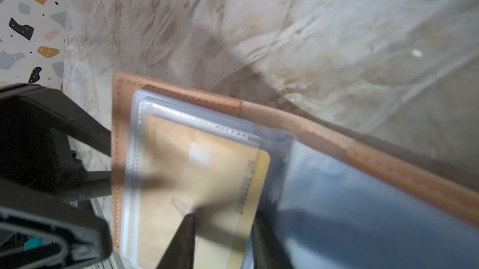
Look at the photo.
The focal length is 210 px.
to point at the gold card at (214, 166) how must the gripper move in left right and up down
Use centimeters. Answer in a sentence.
The planar move that aligns the end effector with the gold card at (214, 166) is 0.3 cm left and 2.9 cm up.
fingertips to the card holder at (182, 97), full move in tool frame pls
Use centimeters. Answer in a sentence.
Measured from the fingertips in the gripper frame, the card holder at (182, 97) lies 1.7 cm left, 5.0 cm up and 2.0 cm forward.
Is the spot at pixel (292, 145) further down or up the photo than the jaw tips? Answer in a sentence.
The spot at pixel (292, 145) is further up in the photo.
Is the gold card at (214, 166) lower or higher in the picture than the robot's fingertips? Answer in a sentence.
In the picture, the gold card at (214, 166) appears higher than the robot's fingertips.
